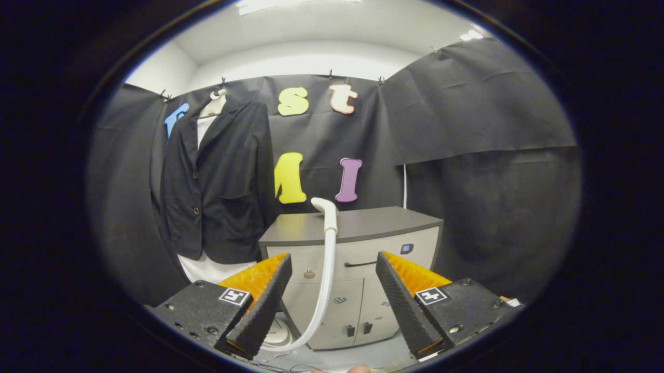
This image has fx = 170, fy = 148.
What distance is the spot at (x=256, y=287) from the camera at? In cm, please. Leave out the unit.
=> 7.7
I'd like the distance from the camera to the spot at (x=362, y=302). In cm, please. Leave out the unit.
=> 43.5
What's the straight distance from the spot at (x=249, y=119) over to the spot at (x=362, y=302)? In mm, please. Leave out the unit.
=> 805
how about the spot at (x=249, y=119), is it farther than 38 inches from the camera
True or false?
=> False.
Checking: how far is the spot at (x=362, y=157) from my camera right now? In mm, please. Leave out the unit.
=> 1056
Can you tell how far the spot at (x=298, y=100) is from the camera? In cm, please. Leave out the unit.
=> 91.6
